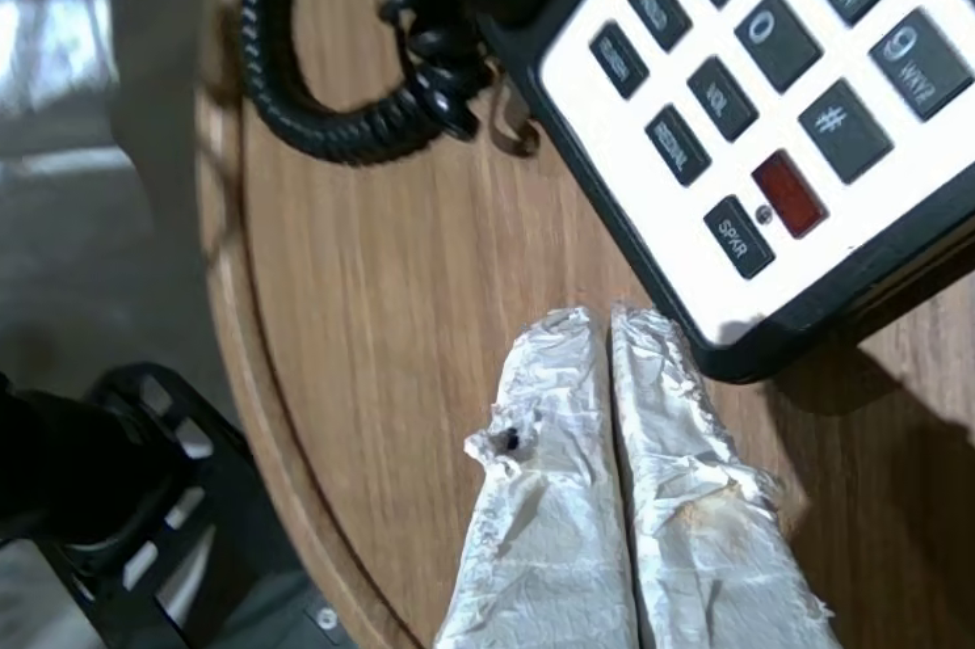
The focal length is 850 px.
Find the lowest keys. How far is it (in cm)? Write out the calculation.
Position in the image: (789, 190)
Edge pixels: (765, 160), (813, 229)
Apparent size = sqrt((813 - 765)^2 + (229 - 160)^2) = 84 px
Real size: about 1.5 cm
Distance = focal length * real size / apparent size = 850 * 1.5 / 84 = 15.2 cm
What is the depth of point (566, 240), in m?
0.22
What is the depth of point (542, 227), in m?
0.23
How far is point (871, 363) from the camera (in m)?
0.18
